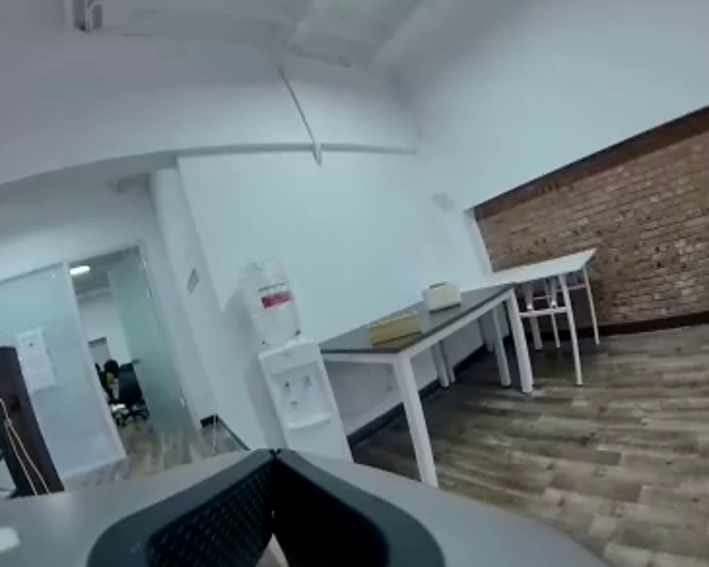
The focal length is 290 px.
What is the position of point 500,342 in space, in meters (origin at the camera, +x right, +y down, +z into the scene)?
(1.059, 0.401, 2.070)

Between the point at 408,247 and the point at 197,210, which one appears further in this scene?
the point at 408,247

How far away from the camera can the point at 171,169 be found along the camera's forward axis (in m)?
1.62

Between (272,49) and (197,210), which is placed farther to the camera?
(272,49)

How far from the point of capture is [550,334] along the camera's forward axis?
2631mm

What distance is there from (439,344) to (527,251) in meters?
1.22

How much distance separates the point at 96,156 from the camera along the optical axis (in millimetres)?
1186

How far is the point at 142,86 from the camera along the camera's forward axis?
4.678 feet

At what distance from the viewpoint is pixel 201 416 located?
2.82 m

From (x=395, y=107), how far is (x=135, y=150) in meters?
2.47

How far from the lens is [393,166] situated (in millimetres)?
2668

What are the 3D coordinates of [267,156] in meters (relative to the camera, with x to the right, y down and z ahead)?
(-0.568, -0.893, 1.901)

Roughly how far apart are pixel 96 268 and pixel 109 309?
4.432ft

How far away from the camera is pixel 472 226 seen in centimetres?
294.8

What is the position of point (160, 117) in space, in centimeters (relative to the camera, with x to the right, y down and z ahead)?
(-113.9, -108.8, 146.0)

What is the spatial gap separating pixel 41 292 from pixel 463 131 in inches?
182.83

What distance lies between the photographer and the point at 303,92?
7.202 feet

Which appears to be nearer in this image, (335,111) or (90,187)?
(335,111)

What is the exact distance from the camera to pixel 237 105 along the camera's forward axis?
1.81 m

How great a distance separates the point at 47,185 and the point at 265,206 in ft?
4.47

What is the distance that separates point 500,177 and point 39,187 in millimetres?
3408
